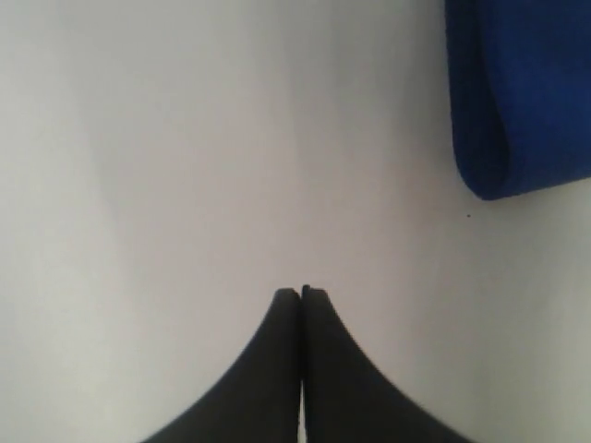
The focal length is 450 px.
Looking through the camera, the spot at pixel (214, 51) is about 6 inches away.
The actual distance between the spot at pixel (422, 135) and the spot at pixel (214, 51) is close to 3 inches.
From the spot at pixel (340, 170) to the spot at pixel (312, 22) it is 2 inches.
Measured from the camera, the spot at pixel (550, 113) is 7 inches away.
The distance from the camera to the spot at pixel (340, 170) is 7 inches.
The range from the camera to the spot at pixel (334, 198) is 7 inches.
